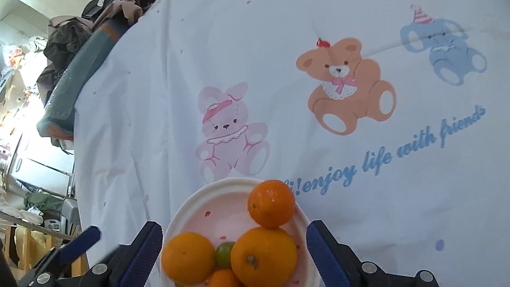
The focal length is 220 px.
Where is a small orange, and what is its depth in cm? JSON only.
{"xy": [271, 199], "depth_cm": 18.2}
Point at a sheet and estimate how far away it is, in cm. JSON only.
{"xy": [398, 143], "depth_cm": 17.0}
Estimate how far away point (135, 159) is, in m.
0.38
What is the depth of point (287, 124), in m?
0.25
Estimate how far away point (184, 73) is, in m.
0.38
